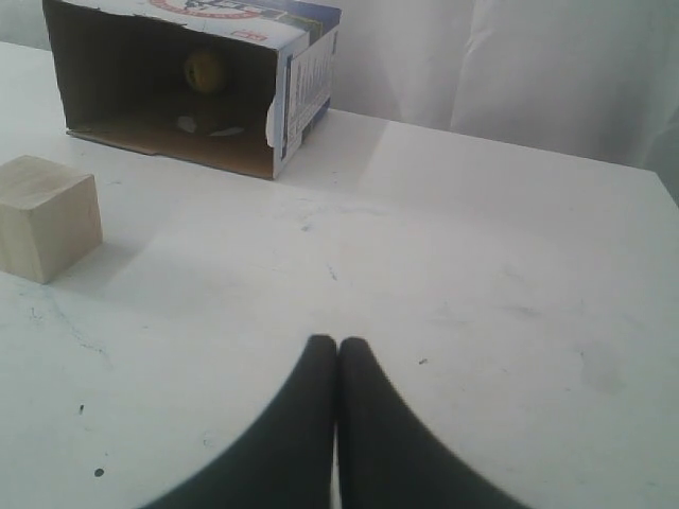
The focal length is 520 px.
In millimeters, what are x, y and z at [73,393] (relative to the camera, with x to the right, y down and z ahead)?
(-152, 93, 304)

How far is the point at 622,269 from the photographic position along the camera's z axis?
0.48 m

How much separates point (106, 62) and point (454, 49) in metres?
0.44

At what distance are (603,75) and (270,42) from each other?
1.528 feet

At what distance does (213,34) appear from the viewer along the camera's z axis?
1.541ft

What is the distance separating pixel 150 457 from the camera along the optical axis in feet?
0.91

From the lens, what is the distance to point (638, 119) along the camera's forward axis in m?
0.71

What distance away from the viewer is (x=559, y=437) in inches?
12.54

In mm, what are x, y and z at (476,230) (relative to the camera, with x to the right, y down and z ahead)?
(134, -1, 505)

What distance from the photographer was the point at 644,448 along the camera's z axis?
320mm

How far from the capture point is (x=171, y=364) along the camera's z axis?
0.33m

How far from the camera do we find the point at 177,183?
51.1cm

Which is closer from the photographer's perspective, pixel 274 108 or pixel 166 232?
pixel 166 232

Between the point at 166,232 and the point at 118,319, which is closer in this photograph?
the point at 118,319

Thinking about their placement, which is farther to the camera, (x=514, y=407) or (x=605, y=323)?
(x=605, y=323)

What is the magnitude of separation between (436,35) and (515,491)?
1.937 ft

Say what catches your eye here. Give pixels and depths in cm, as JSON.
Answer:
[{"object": "yellow tennis ball", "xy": [203, 70], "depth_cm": 67.3}]

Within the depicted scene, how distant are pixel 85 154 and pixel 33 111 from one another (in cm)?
12.9
